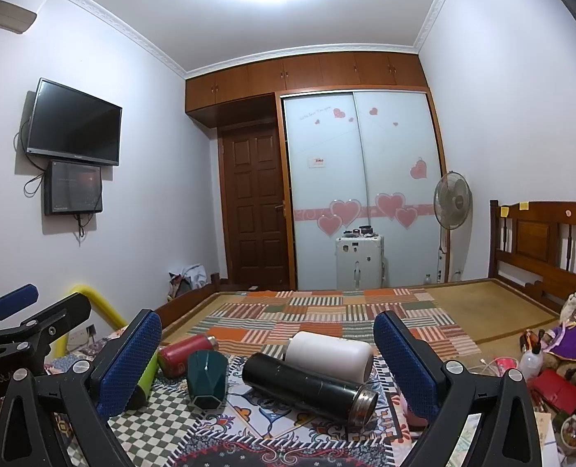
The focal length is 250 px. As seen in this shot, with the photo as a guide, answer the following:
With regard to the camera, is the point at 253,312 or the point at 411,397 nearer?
the point at 411,397

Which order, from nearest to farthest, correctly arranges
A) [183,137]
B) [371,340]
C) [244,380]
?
[244,380], [371,340], [183,137]

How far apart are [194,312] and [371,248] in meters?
1.322

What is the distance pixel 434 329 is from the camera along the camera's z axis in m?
0.849

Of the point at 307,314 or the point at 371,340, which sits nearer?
the point at 371,340

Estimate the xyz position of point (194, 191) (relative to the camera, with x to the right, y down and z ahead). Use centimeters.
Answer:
(-101.4, -47.4, 263.6)

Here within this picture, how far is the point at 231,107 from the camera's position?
247.6 cm

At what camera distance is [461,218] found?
5.348ft

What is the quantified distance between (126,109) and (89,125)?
518 millimetres

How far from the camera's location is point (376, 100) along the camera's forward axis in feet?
6.943

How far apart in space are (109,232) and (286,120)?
1833 mm

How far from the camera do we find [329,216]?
7.596 feet

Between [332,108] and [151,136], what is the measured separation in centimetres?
167.2

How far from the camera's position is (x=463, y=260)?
1.843 m

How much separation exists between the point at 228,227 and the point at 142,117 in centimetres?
175.2

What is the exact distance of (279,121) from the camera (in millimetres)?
2270

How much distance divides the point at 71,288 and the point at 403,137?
9.287 feet

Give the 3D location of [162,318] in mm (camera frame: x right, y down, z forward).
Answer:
(-564, 383, 1006)

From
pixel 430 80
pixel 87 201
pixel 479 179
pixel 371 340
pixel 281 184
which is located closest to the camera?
pixel 371 340

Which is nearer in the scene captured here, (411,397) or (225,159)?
(411,397)

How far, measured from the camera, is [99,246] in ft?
4.204

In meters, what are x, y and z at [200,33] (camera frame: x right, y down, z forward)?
(-0.725, -1.814, 1.648)

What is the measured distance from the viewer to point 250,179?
3.036 meters
